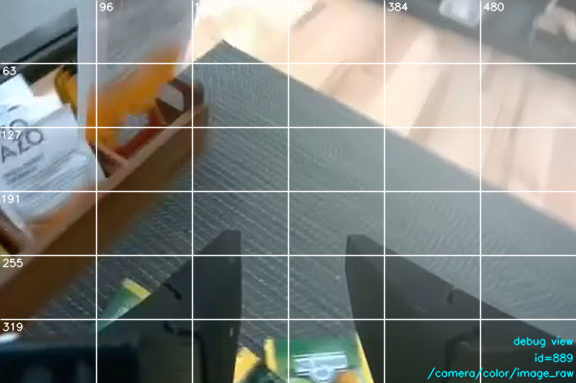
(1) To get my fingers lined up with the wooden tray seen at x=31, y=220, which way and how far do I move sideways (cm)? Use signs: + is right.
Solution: -15.1
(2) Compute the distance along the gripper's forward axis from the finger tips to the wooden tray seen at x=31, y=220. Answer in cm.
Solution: 14.1
